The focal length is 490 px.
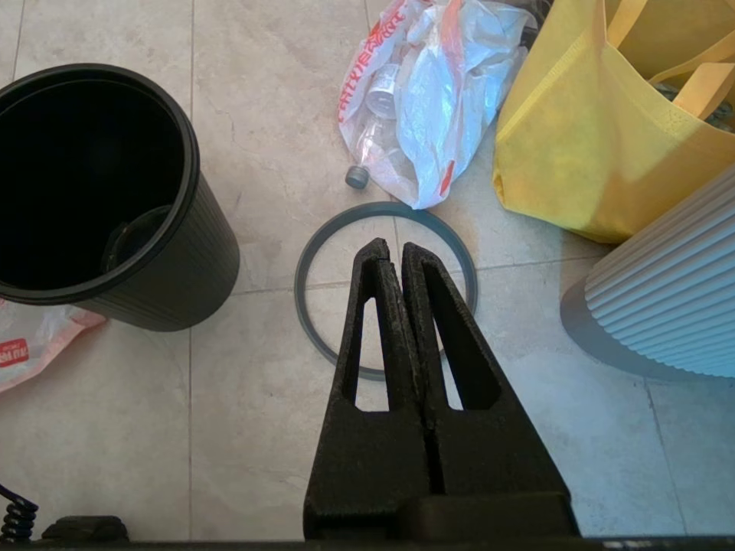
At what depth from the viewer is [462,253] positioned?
0.69 meters

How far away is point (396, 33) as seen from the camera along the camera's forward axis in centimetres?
64.2

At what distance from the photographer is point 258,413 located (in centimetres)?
64.2

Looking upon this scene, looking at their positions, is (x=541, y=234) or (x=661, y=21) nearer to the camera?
(x=661, y=21)

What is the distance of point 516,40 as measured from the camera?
64.2cm

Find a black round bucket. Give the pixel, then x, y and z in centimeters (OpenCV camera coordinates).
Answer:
(174, 252), at (-18.8, -2.2, 47.1)

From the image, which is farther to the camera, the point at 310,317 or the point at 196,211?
the point at 310,317

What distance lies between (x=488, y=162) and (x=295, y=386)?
435 mm

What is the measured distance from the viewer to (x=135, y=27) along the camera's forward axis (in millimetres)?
806

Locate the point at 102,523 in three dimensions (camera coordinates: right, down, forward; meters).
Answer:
(-0.305, 0.286, 0.545)

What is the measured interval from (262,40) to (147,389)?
0.58 metres

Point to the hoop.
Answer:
(310,305)

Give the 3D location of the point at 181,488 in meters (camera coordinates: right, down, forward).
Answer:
(-0.238, 0.275, 0.614)

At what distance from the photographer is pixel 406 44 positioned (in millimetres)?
649

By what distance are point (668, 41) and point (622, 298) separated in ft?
0.88

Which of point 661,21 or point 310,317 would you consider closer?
point 661,21

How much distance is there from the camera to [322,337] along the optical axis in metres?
0.67

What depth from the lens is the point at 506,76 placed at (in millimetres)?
633

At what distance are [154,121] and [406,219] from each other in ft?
1.17
